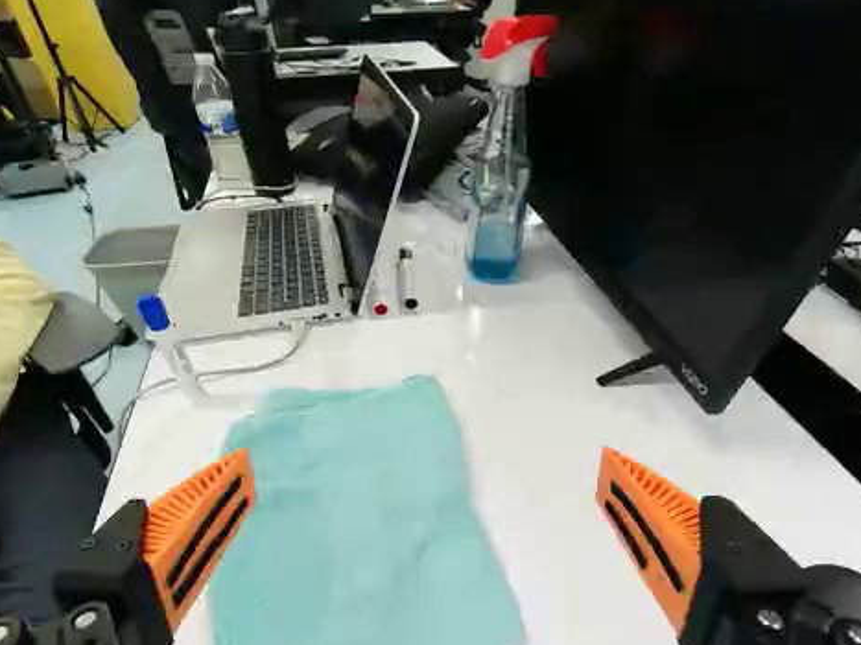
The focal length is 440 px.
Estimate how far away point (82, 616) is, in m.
0.101
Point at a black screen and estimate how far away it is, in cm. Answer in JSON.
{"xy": [697, 142], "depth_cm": 31.9}
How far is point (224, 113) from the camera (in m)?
0.670
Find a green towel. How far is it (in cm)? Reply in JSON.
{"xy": [365, 566], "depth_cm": 29.1}
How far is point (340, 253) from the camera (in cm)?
58.4
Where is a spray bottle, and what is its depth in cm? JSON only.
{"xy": [498, 181], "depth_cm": 49.2}
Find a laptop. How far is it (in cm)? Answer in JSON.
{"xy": [262, 262], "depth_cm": 56.4}
